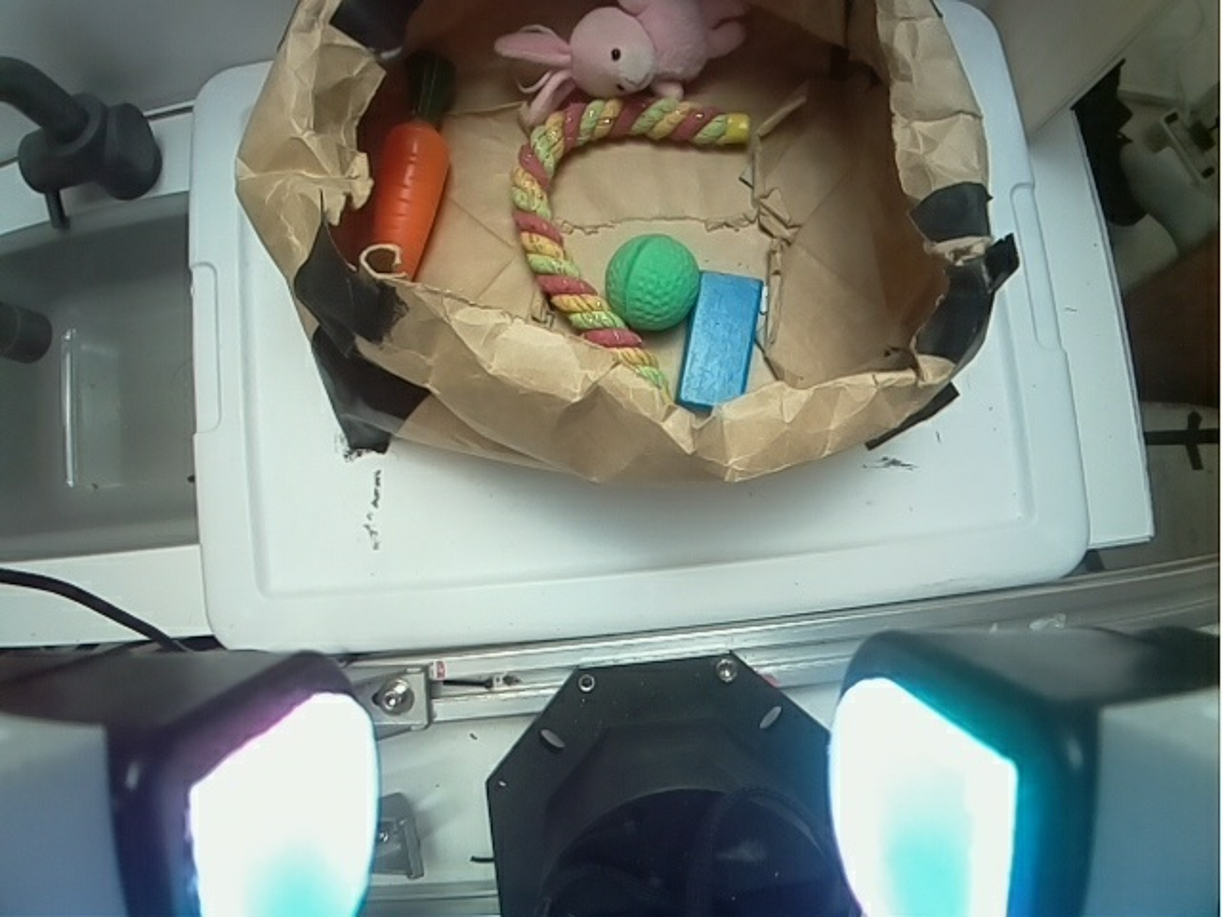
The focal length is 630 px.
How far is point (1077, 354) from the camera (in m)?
0.302
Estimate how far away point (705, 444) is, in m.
0.195
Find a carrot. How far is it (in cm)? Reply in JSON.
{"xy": [409, 182], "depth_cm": 28.7}
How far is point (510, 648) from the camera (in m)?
0.297
